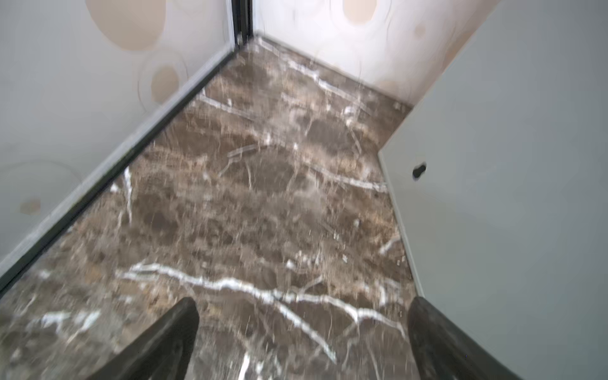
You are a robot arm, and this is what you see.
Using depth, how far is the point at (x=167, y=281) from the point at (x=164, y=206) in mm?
80 mm
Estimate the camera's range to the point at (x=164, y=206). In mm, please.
251 mm
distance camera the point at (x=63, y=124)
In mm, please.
238 mm
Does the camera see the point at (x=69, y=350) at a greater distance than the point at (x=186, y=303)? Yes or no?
Yes
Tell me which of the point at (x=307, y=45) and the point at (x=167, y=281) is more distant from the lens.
The point at (x=307, y=45)
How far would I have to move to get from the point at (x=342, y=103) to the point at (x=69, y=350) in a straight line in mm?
441 mm
